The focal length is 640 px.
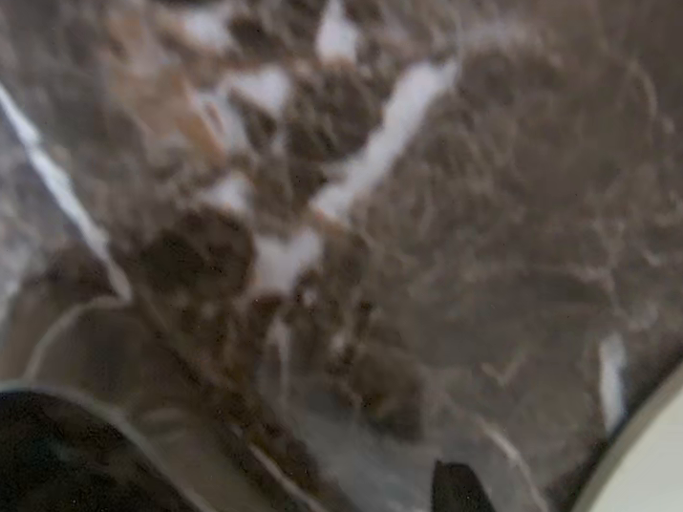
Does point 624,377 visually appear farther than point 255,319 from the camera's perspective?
Yes

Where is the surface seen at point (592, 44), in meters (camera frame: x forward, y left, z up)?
(0.086, -0.035, 0.028)

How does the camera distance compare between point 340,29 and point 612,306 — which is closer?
point 340,29

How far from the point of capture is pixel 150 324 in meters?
0.087

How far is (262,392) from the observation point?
0.096 metres

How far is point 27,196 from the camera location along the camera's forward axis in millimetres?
76

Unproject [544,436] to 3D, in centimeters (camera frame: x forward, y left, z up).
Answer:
(11.5, -3.4, -2.7)

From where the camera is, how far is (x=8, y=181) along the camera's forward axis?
0.075 m

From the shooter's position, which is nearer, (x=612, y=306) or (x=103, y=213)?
(x=103, y=213)

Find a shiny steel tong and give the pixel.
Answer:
(50,462)

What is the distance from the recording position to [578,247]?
0.100m

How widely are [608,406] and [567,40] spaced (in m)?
0.062

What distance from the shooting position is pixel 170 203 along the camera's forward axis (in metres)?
0.081

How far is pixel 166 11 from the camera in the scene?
7.0 cm

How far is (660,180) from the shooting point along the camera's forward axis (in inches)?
3.87

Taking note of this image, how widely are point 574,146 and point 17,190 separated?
0.074 meters

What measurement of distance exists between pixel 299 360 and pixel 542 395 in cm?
4.3

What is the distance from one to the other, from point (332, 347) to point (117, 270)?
0.032 meters
